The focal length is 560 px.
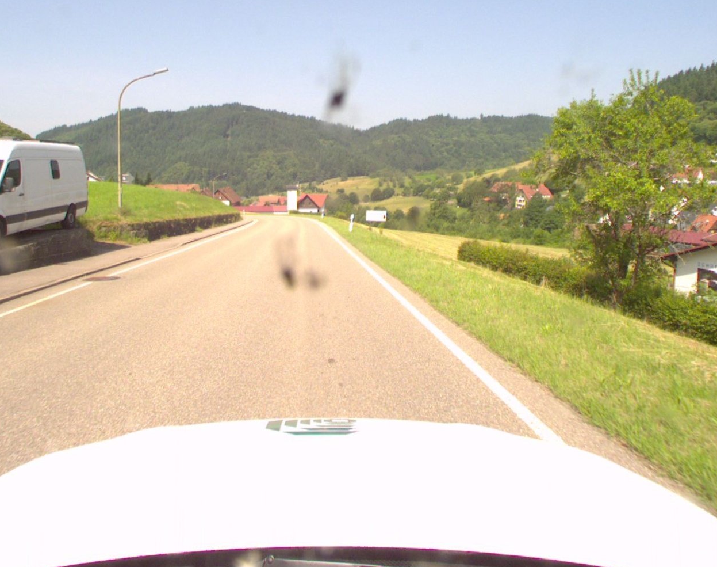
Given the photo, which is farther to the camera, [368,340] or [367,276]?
[367,276]

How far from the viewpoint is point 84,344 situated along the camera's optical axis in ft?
20.2

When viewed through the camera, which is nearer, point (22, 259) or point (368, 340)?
point (368, 340)

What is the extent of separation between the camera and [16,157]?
508 inches

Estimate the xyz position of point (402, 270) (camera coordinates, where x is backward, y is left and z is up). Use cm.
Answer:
(-1243, -89, 31)

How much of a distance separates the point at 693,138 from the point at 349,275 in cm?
1449

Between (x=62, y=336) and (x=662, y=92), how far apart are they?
65.6 ft

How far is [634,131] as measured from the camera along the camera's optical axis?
19071 mm

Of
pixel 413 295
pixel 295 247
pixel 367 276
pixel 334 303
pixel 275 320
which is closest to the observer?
pixel 275 320

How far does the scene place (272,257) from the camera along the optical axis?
1688 cm

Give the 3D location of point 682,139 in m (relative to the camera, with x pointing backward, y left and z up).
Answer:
(-19.61, -10.85, 4.91)

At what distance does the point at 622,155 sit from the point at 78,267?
18.7 metres

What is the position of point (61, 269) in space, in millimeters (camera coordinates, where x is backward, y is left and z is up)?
(-13038, 7301, 318)

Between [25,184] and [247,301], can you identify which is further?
[25,184]

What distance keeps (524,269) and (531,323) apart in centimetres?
2706

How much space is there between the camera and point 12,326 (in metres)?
7.22

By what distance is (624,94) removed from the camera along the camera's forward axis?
18624 mm

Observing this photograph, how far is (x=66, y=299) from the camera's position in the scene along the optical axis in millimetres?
9451

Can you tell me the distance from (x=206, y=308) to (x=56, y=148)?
10402 mm

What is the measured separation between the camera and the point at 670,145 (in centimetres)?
1840

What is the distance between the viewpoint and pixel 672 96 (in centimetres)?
1914

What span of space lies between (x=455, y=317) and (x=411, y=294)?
211 centimetres

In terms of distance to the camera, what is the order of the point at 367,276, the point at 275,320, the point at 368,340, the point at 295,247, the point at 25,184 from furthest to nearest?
the point at 295,247 → the point at 25,184 → the point at 367,276 → the point at 275,320 → the point at 368,340
